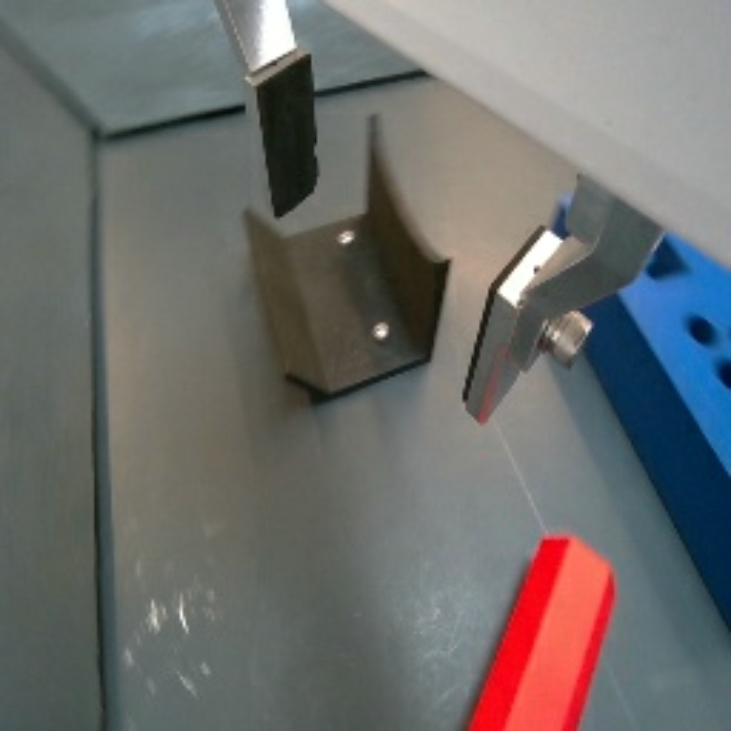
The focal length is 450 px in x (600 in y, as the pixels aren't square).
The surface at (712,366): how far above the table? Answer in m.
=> approximately 0.05 meters
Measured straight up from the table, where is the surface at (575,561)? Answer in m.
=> approximately 0.04 meters
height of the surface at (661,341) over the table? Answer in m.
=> approximately 0.05 meters
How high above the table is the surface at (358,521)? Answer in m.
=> approximately 0.00 meters
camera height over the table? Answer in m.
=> approximately 0.26 meters
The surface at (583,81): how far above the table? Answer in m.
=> approximately 0.22 meters
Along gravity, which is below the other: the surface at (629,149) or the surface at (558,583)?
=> the surface at (558,583)
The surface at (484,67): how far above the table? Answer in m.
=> approximately 0.22 meters
